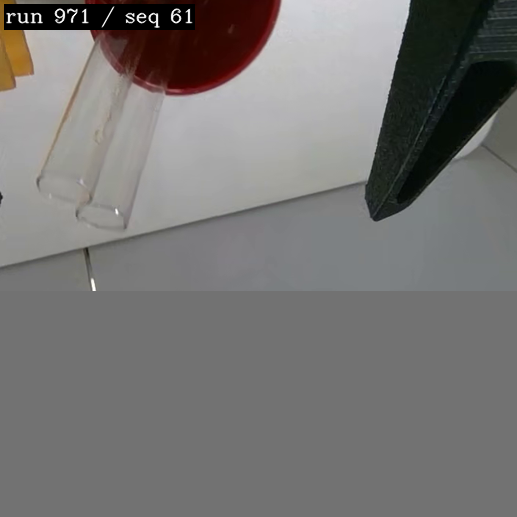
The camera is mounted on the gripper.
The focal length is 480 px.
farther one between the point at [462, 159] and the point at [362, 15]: The point at [462, 159]
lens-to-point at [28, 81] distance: 28 cm
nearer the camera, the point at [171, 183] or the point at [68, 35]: The point at [68, 35]
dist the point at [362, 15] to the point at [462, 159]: 23 cm
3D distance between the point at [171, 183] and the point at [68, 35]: 14 cm
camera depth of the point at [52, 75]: 28 cm
